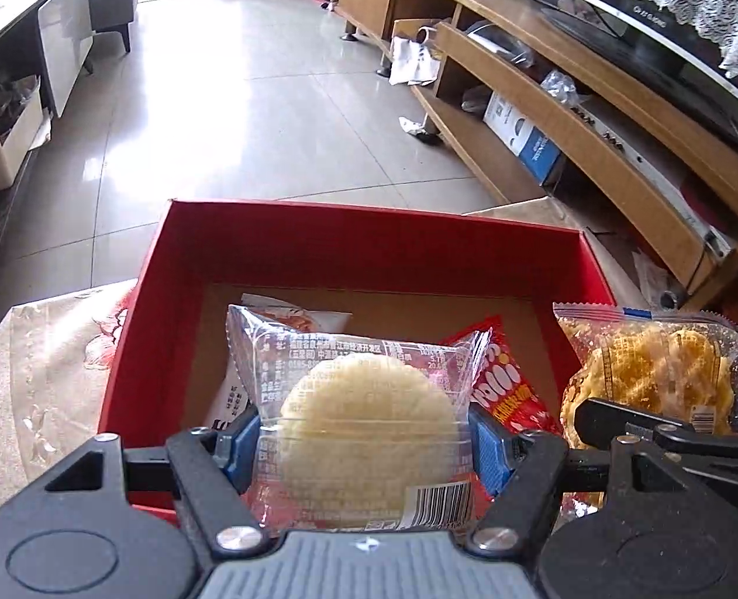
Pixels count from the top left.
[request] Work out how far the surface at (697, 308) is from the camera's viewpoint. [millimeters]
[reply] Around 441 mm.
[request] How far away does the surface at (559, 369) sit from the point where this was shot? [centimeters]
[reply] I'd say 28.1 cm.
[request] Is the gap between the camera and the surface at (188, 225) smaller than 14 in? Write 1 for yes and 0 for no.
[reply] 1
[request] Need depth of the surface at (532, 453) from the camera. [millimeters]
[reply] Looks like 89 mm.
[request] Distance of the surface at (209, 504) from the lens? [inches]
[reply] Around 2.6 in.
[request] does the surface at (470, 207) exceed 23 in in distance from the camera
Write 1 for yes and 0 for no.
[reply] 1
